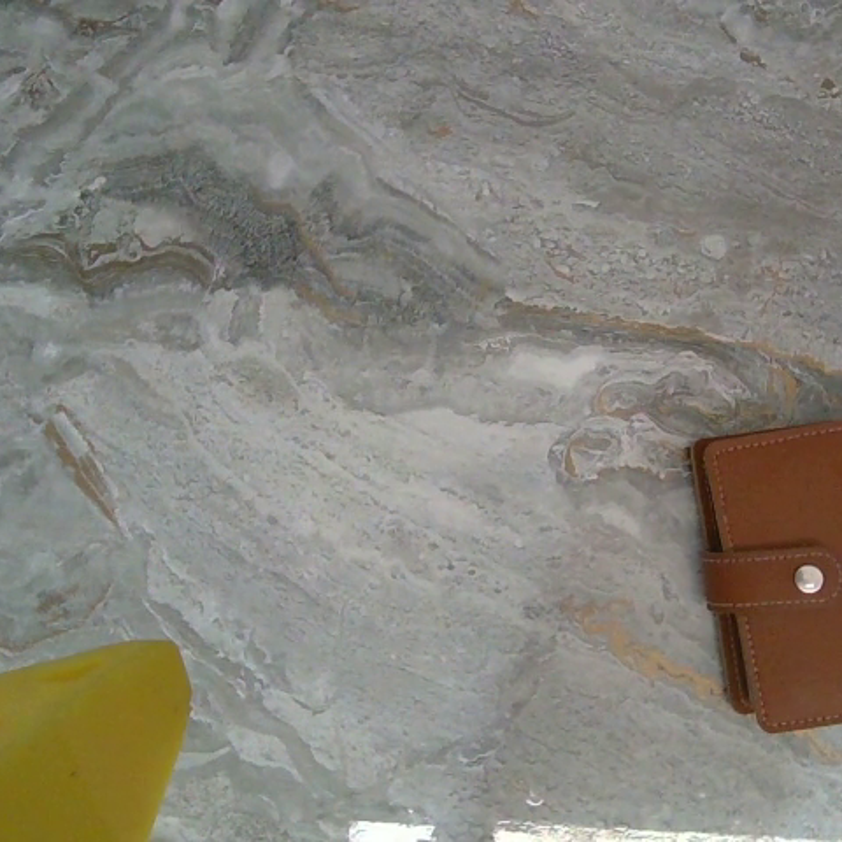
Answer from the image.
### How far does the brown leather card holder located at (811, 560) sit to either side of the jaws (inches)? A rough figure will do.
right 4

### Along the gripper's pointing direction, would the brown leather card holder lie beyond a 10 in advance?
nope

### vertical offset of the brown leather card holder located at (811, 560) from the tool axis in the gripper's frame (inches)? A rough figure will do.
down 3

